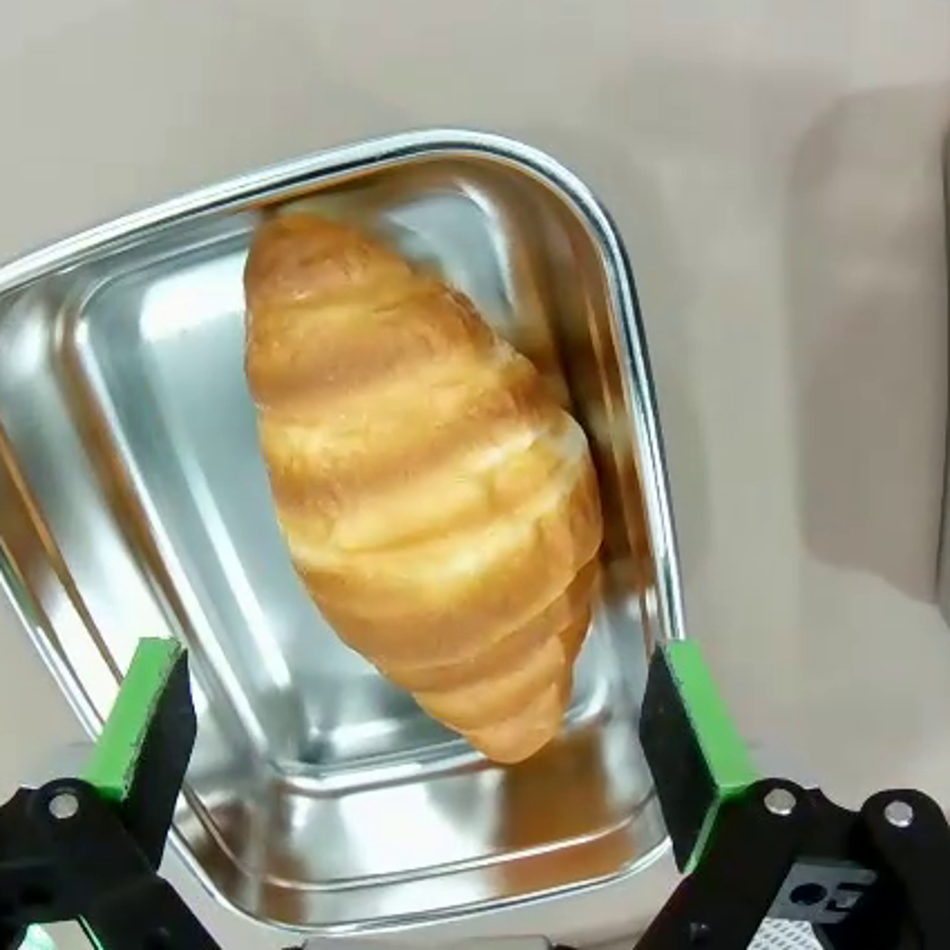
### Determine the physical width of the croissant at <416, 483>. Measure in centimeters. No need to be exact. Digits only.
7

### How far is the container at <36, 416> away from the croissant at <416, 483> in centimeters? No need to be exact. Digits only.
8

